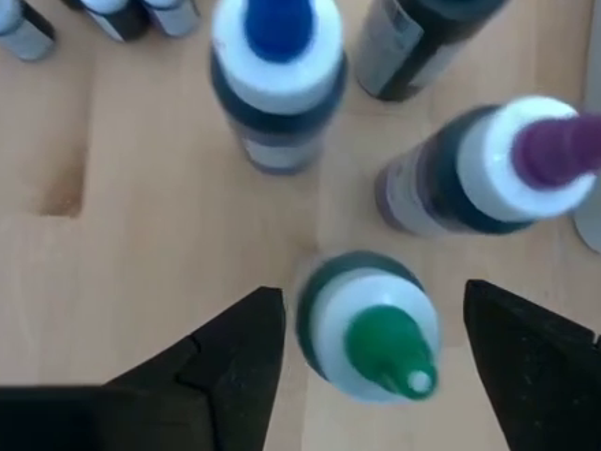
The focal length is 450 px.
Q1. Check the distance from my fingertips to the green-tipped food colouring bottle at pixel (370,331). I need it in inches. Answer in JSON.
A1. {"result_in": 1.1}

